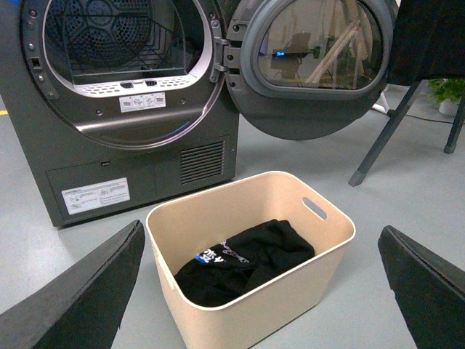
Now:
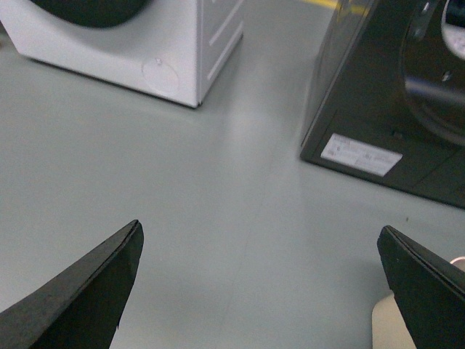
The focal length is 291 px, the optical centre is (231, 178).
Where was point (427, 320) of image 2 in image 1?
on the gripper
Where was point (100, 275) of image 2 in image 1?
on the gripper
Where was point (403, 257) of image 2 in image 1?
on the gripper
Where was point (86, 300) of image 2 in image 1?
on the gripper
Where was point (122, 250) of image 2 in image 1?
on the gripper
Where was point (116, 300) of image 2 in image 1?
on the gripper
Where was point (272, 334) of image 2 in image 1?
out of view
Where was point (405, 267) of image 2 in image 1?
on the gripper
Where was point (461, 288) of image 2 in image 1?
on the gripper
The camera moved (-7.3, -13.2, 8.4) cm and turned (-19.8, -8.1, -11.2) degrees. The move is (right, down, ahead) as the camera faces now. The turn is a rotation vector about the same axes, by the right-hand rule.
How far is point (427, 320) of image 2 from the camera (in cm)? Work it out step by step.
Same point in image 1: it moves with the camera, so can't triangulate
Estimated depth: about 8.0 cm
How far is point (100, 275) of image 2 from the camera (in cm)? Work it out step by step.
Same point in image 1: it moves with the camera, so can't triangulate
Estimated depth: about 7.4 cm
